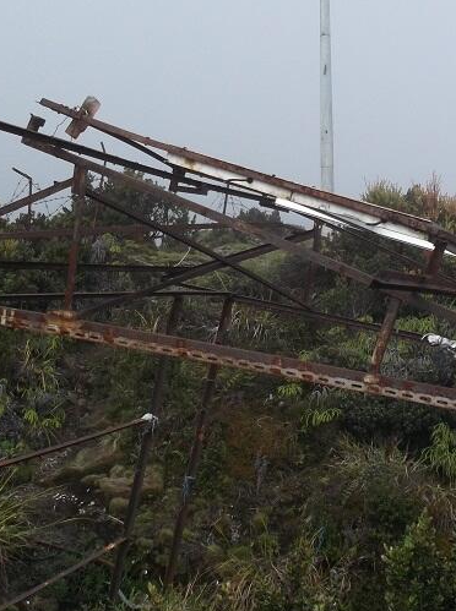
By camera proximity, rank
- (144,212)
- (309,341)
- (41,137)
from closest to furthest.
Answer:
(41,137) < (309,341) < (144,212)

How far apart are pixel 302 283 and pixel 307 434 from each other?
3.26 m

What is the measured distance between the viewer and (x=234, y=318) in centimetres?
961

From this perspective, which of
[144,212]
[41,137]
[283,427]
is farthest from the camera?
[144,212]

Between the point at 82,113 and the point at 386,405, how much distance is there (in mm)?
5038

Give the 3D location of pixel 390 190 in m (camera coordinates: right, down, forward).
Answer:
(2.73, -1.93, 12.07)

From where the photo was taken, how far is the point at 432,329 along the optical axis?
29.8ft

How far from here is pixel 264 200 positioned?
12.0ft

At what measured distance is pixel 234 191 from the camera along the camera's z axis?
3.86 m

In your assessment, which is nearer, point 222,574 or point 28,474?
point 222,574

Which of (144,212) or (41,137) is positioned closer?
(41,137)

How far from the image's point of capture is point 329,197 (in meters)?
3.58

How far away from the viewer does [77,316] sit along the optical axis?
12.3ft

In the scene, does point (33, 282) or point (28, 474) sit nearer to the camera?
point (28, 474)

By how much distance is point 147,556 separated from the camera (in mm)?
6711

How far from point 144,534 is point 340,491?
1816 mm

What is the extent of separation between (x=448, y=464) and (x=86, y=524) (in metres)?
3.46

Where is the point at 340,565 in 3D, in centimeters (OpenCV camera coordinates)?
(95, 218, 626)

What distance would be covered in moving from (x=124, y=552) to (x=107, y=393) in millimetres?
4160

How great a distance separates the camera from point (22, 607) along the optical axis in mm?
6369

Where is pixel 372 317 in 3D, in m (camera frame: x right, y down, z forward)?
(1.84, 0.16, 9.25)

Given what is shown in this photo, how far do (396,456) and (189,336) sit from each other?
3519 millimetres

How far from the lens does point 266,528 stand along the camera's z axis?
22.4 feet
